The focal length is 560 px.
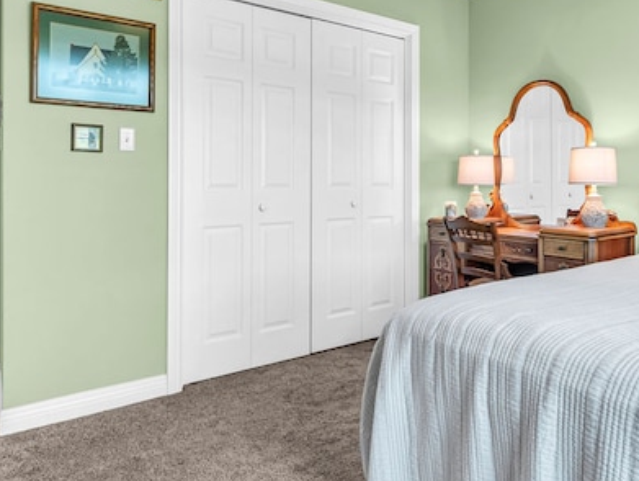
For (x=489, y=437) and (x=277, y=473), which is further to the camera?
(x=277, y=473)

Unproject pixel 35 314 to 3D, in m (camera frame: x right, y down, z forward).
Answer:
(-1.23, 0.31, 2.61)

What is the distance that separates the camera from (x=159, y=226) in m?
2.88

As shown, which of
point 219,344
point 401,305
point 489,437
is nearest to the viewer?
point 489,437

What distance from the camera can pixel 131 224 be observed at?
2807mm

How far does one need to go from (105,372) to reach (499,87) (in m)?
3.02

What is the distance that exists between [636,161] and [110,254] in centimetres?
287

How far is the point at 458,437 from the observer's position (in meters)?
1.43

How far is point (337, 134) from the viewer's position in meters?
3.49

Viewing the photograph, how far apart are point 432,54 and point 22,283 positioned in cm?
286

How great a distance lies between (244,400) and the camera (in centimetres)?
283

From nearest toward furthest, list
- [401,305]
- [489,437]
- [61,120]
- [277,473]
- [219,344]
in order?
[489,437], [277,473], [61,120], [219,344], [401,305]

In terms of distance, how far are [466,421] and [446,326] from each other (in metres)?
0.23

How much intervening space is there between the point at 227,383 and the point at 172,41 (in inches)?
70.4

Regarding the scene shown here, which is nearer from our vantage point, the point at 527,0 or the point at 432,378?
the point at 432,378

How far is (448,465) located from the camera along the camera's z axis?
146 cm

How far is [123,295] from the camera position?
9.26ft

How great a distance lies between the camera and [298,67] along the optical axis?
3.29 metres

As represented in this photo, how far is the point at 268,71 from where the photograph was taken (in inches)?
126

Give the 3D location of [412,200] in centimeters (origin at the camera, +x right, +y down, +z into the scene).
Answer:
(66, -28, 382)

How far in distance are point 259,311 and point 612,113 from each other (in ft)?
7.87

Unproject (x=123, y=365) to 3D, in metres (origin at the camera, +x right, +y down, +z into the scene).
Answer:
(-0.93, 0.59, 2.85)

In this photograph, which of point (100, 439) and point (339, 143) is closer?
point (100, 439)
